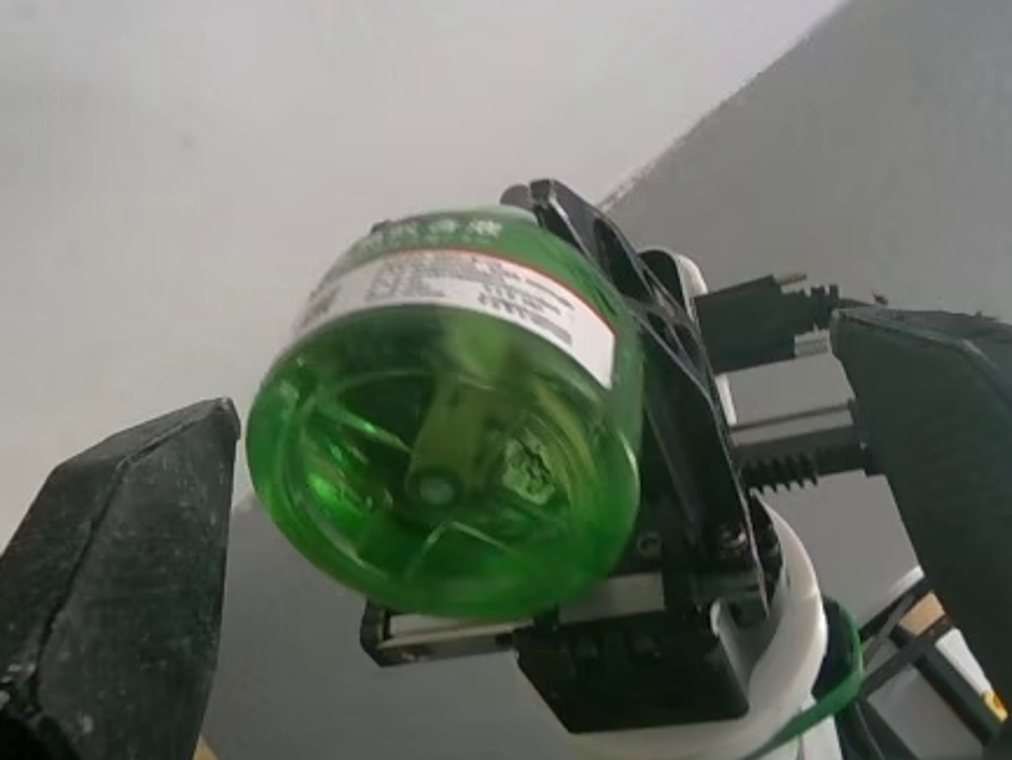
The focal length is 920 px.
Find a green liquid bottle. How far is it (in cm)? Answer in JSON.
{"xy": [445, 426], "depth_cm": 10.0}
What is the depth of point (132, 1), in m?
0.30
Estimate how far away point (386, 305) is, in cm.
9.7
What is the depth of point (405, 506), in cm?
10.2
